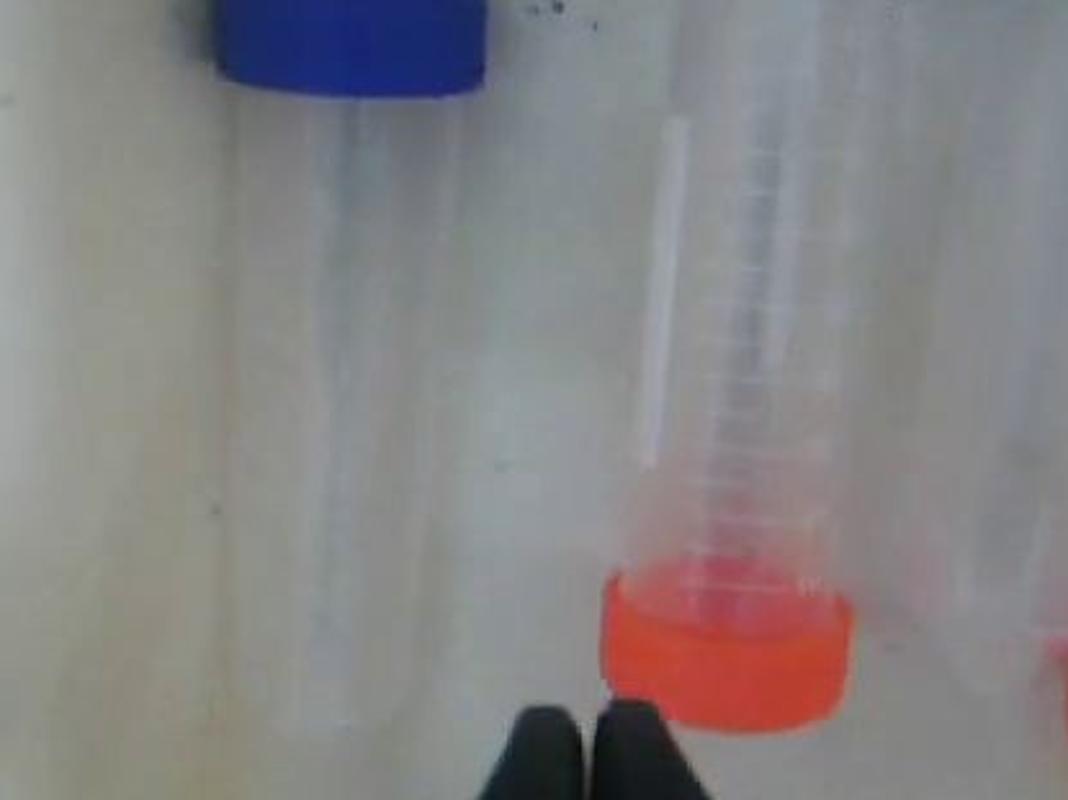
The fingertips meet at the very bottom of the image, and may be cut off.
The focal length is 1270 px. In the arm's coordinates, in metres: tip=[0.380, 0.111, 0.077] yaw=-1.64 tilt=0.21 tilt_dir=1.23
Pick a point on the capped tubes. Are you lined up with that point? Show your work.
Capped tubes: at (737, 412)
Where the gripper would land: (678, 548)
Gap right in the image ≈ 0.007 m
Gap up in the image ≈ 0.018 m
Image right, in the arm's axes = (cos(yaw), sin(yaw)) = (cos(-1.64), sin(-1.64)) = (-0.069, -0.998)
Image up, in the arm's axes = (-sin(yaw), cos(yaw)) = (0.998, -0.069)
Move = gap right · image right + gap up · image up = 0.007 · (-0.069, -0.998) + 0.018 · (0.998, -0.069) = (0.017, -0.008) m
Goal = tip + move = (0.380, 0.111) + (0.017, -0.008) = (0.397, 0.103) m
Distance to move = √(0.017² + (-0.008)²) = 0.019 m
Lined up (within 0.02 m)? 0.019 < 0.02, so yes
